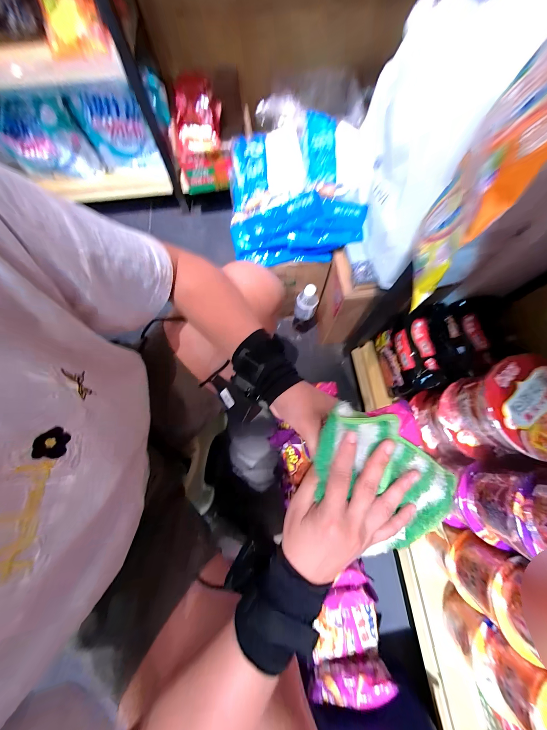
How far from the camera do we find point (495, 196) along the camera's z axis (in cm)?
19.9

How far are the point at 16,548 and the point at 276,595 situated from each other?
0.687 feet

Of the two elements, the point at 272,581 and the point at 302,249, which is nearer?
the point at 272,581

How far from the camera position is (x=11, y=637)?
163 mm

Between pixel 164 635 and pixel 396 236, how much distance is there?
0.658 metres

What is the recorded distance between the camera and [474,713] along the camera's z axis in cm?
48.3

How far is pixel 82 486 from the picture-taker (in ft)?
0.736

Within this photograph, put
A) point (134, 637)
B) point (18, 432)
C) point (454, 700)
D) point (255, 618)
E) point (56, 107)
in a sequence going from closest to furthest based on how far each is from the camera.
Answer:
point (18, 432)
point (255, 618)
point (134, 637)
point (454, 700)
point (56, 107)

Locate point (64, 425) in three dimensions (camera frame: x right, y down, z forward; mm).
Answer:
(-178, 51, 200)

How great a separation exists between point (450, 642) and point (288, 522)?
26.84 inches

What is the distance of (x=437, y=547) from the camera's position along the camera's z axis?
0.515 meters

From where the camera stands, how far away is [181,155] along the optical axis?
0.807m

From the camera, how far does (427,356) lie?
53.3 centimetres

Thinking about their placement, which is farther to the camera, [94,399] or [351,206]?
[351,206]

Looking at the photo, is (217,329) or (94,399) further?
(217,329)

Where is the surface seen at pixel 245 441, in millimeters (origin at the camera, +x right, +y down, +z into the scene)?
(-91, 251, 772)

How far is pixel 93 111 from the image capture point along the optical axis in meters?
0.809

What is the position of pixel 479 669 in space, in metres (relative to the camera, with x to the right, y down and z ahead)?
(0.379, 0.560, 0.434)

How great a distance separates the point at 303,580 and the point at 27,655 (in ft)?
0.687

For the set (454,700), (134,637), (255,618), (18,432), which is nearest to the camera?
(18,432)

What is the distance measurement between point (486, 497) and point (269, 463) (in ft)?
1.719

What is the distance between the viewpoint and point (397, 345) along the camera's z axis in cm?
57.6

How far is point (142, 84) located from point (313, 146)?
641 mm
